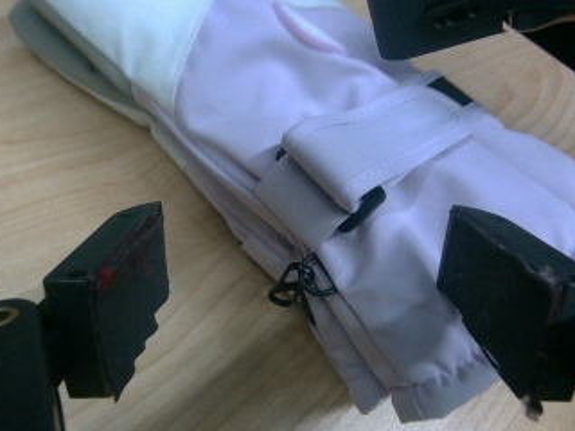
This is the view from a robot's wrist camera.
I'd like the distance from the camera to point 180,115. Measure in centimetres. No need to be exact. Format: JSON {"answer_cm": 14}
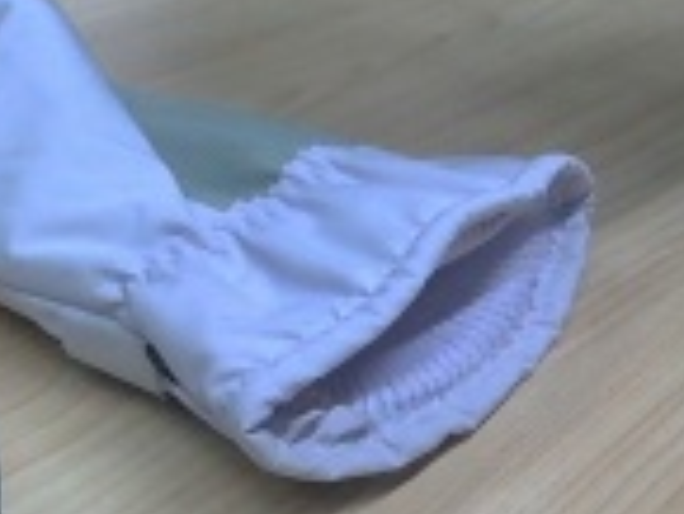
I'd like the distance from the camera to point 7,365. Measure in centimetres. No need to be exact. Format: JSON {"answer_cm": 23}
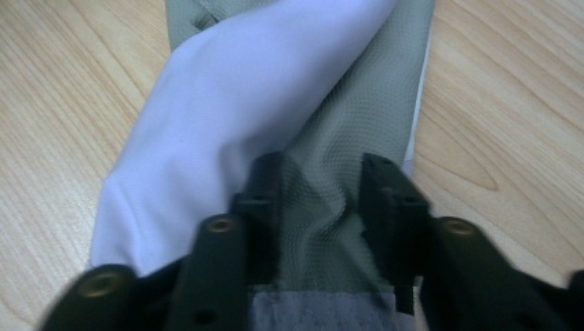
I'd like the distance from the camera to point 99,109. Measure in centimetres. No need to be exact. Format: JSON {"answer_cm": 13}
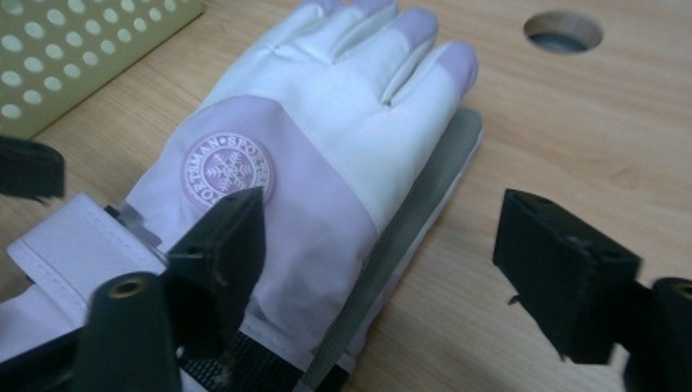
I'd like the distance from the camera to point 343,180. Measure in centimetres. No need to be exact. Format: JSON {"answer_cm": 12}
